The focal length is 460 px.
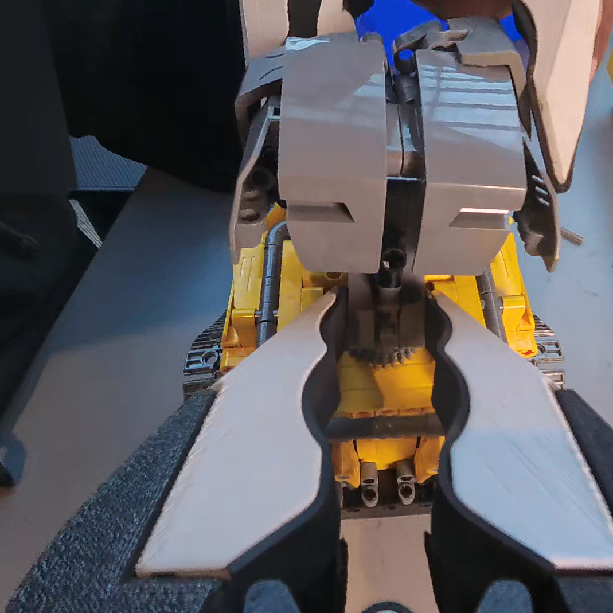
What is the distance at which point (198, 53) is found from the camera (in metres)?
0.332

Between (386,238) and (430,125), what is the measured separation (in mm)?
32

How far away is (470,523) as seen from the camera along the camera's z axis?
6.3cm

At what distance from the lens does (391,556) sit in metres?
0.215

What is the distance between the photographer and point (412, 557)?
21.2 cm

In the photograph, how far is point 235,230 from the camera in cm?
12.5

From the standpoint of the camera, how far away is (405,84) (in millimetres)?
120

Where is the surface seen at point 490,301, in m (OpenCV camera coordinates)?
(0.068, -0.002, 0.159)

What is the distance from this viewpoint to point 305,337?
0.112 metres

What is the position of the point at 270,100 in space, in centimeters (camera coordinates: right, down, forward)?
(-0.7, -5.3, 12.9)

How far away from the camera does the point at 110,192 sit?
50.7 centimetres

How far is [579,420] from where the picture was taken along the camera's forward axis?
0.077 metres

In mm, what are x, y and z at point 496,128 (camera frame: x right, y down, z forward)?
(45, -41, 104)
